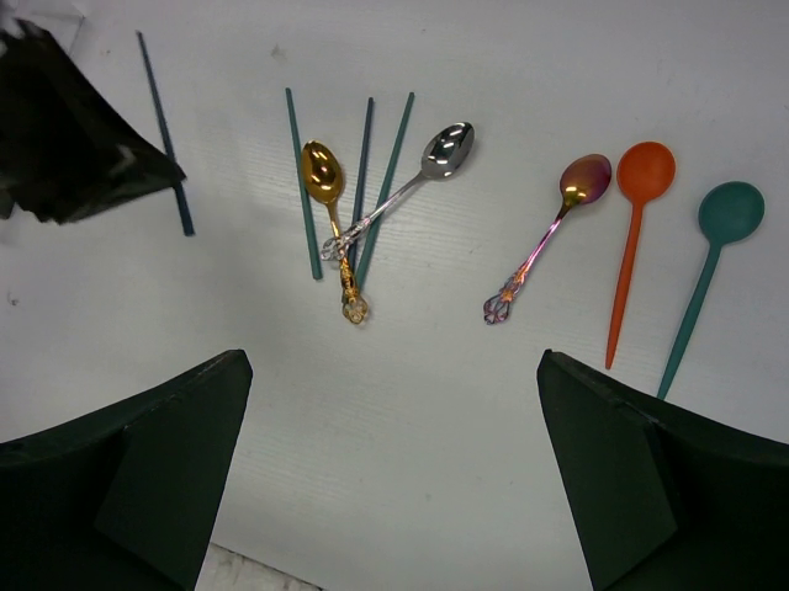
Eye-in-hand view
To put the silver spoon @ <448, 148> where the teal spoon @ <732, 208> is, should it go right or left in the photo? right
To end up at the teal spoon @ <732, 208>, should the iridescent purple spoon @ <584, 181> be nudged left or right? right
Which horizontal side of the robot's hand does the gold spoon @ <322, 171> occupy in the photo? left
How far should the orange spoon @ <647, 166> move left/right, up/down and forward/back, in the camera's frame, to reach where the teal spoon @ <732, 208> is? right by 2.1 inches, then down by 1.4 inches, then back by 0.6 inches
